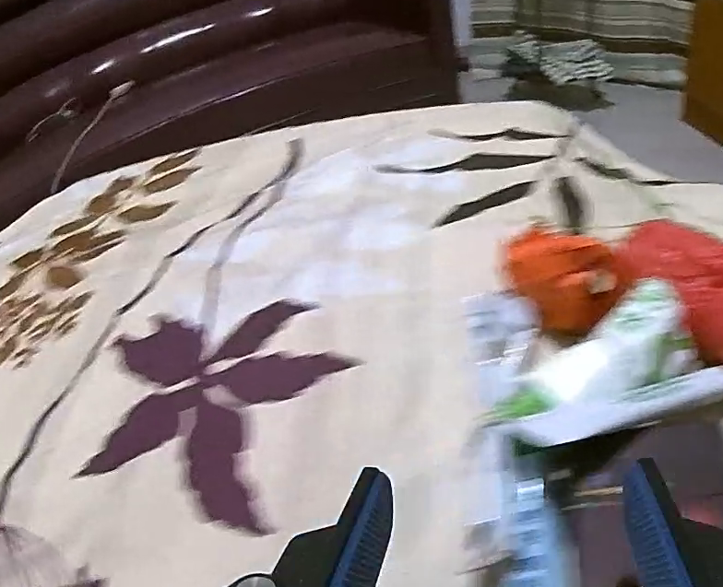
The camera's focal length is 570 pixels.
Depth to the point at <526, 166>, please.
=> About 37.6 cm
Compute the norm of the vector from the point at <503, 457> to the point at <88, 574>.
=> About 16.1 cm
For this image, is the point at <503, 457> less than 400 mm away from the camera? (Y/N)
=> Y
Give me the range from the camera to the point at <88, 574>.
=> About 17.7 cm
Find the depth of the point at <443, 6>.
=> About 167.1 cm
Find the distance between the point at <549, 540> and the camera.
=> About 14.3 cm
